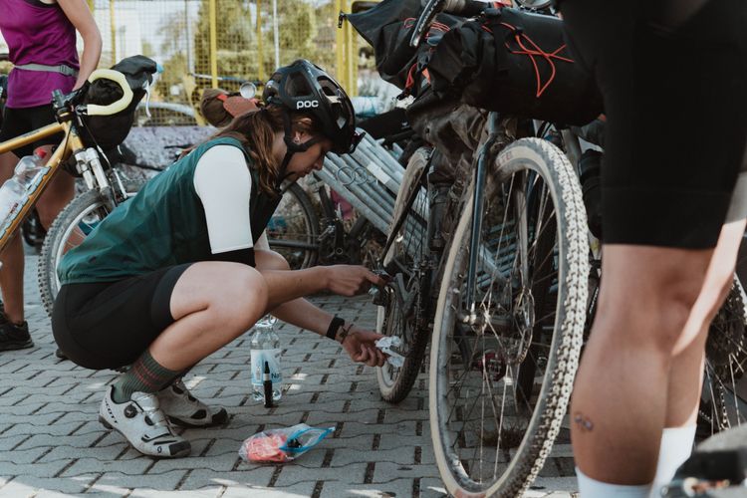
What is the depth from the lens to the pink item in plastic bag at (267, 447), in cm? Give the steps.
Opposite edges: (239, 454), (288, 454)
Real size across the line of sight ≈ 16.1 cm
Size in the image = 288 - 239 = 49 px
Focal length ≈ 1030 px
Depth = focal length · real size / size in the image = 1030 · 16.1 / 49 = 338.4 cm
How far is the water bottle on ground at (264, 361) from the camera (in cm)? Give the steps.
Opposite edges: (264, 316), (268, 407)
Real size across the line of sight ≈ 37.6 cm
Size in the image = √((268 - 264)² + (407 - 316)²) = 91 px
Depth = focal length · real size / size in the image = 1030 · 37.6 / 91 = 425.6 cm
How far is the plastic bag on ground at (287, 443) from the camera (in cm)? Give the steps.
Opposite edges: (238, 450), (333, 432)
Real size across the line of sight ≈ 32.0 cm
Size in the image = √((333 - 238)² + (450 - 432)²) = 97 px
Depth = focal length · real size / size in the image = 1030 · 32.0 / 97 = 339.8 cm
